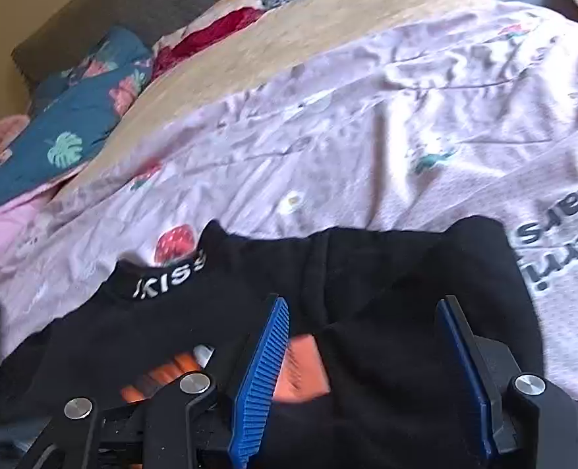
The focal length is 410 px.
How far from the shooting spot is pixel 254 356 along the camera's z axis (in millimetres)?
93

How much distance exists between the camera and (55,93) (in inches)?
61.93

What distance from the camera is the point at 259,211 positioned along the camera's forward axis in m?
0.40

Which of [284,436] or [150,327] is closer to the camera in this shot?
[284,436]

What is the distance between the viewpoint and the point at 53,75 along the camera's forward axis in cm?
173.9

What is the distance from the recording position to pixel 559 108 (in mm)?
285

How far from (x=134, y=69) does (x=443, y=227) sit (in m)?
1.46

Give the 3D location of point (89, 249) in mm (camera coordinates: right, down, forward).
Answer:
(-295, 26, 544)

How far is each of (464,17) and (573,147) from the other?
0.38 m

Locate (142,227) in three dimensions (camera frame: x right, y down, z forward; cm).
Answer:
(-19.2, -0.7, 50.4)

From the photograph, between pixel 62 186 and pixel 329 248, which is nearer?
pixel 329 248

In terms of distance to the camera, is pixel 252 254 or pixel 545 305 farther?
pixel 252 254

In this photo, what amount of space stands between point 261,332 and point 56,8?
2.61 meters

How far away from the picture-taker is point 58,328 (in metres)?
0.41

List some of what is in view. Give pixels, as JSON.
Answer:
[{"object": "white-lettered collar band", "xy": [170, 277]}]

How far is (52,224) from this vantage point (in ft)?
2.19

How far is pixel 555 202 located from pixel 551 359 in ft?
0.39

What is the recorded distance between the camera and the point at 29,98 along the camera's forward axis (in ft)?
6.50
